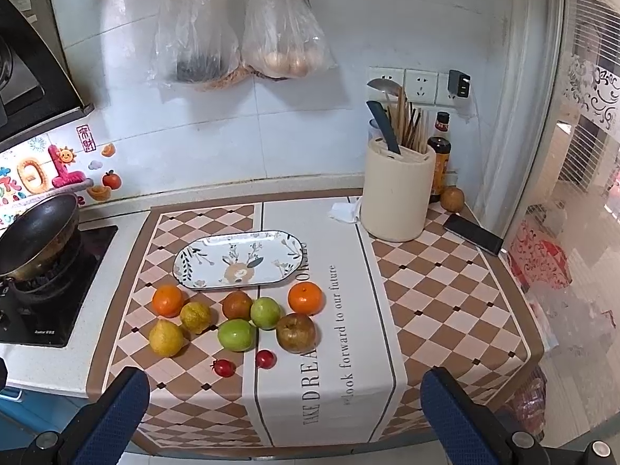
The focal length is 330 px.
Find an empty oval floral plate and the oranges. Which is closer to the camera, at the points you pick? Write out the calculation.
Empty oval floral plate: pixel (240, 267), depth ≈ 68.2 cm
Oranges: pixel (168, 300), depth ≈ 59.1 cm
Depths: 59.1 < 68.2
Answer: oranges
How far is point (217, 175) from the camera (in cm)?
83.5
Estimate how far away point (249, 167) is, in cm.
82.1
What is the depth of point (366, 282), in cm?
63.6
